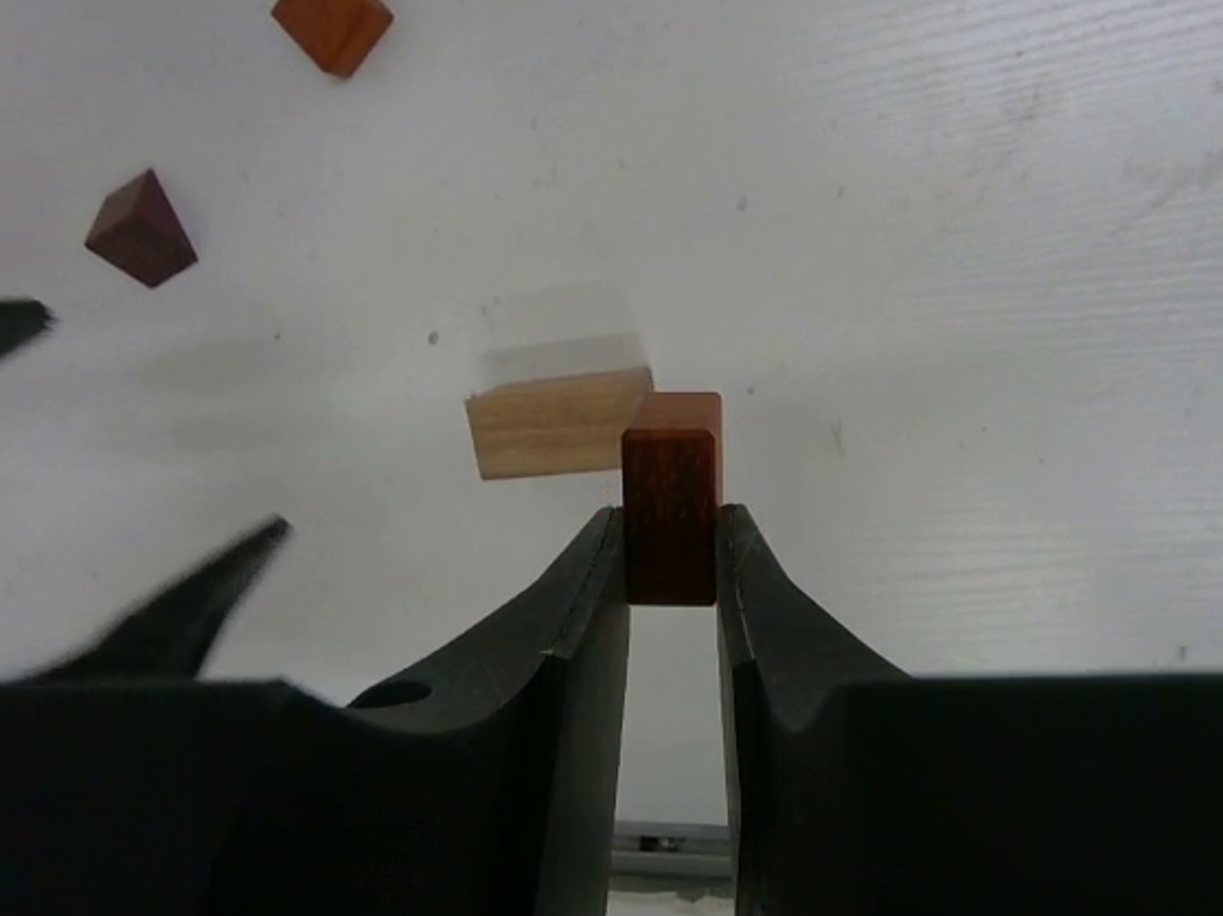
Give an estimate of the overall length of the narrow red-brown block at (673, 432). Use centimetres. 3.6 centimeters.
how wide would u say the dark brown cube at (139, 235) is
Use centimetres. 3.3 centimeters.
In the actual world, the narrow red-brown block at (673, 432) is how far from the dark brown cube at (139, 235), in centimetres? 30.5 centimeters.
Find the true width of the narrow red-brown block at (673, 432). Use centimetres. 1.5 centimeters.
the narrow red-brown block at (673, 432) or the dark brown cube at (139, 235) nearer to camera The narrow red-brown block.
